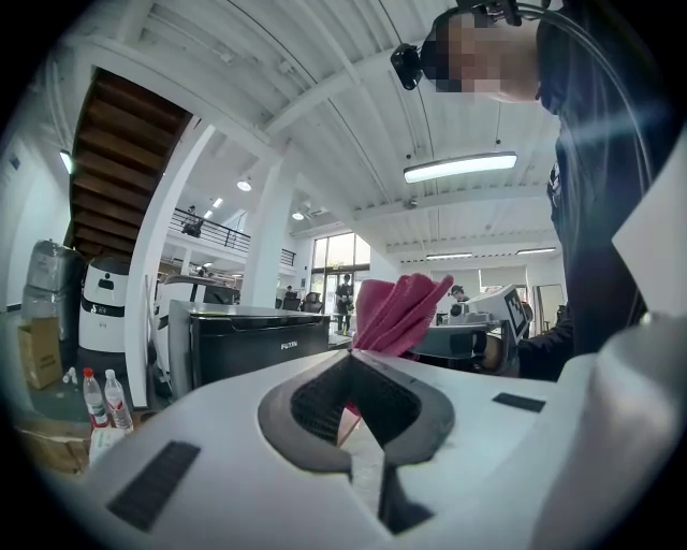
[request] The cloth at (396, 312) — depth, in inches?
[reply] The cloth at (396, 312) sits about 5.3 in away.
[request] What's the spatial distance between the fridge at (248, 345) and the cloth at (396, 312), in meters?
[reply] Roughly 0.308 m.
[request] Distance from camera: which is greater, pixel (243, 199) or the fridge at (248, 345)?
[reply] I think pixel (243, 199).
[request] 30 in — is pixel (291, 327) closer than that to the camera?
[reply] yes
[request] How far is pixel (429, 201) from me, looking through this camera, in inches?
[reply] Roughly 85.2 in from the viewpoint.
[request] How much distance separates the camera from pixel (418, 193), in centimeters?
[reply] Around 221.5 cm.
